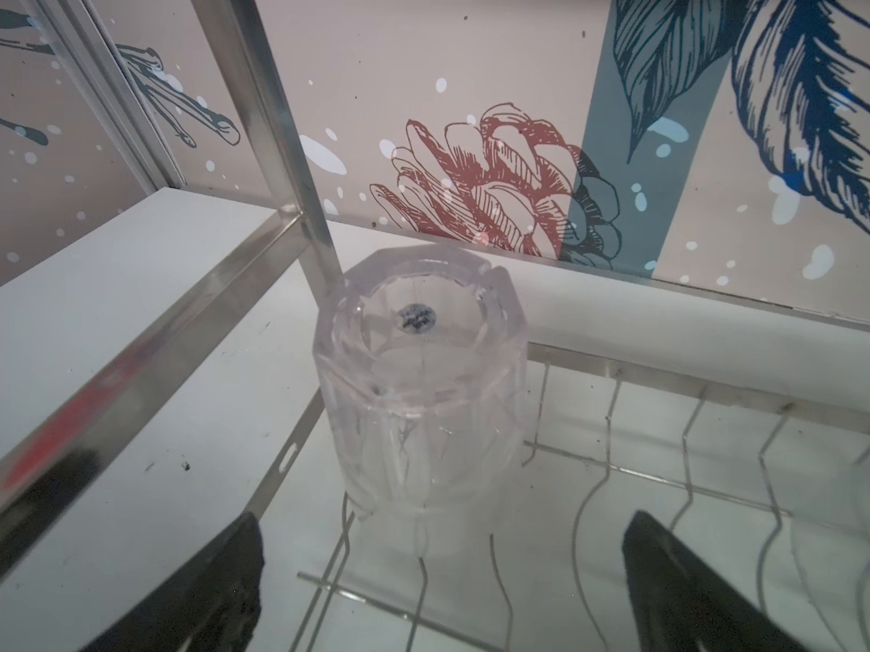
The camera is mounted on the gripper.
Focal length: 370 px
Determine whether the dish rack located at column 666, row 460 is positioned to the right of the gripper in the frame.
yes
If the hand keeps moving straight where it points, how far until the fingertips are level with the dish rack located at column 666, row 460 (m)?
about 0.099 meters
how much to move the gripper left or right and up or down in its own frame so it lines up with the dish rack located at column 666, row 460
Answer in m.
right by 0.135 meters, down by 0.083 meters
